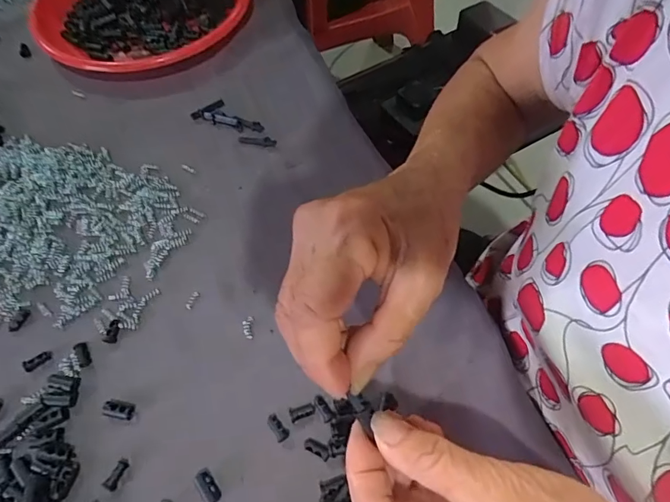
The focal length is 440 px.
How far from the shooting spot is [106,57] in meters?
0.457

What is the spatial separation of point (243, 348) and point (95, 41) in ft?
1.202

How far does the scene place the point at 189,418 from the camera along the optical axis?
291mm

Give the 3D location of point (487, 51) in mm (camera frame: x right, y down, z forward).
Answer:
(113, -147, 328)

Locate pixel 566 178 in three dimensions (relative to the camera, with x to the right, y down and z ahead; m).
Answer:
(0.129, -0.040, 0.248)

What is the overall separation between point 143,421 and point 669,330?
0.294m

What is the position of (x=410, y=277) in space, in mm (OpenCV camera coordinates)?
(32, 11, 191)

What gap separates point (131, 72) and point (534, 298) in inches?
15.90

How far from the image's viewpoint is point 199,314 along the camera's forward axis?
323mm

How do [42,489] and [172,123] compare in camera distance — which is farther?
[172,123]

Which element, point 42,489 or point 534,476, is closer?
point 534,476

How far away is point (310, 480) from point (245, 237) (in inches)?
7.21

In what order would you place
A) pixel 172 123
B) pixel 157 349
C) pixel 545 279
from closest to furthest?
1. pixel 545 279
2. pixel 157 349
3. pixel 172 123

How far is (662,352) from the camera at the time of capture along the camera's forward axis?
7.67 inches

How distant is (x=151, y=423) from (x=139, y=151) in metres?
0.231

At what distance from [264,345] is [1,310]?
19.7 centimetres

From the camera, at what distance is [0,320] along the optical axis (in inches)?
12.71

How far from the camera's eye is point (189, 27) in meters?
0.472

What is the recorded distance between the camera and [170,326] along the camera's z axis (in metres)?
0.320

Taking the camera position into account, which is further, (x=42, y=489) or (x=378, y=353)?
(x=42, y=489)

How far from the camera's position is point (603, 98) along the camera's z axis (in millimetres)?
226

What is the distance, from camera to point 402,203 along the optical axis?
0.629ft

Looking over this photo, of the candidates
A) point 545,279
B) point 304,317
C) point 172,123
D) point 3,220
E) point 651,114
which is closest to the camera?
point 304,317
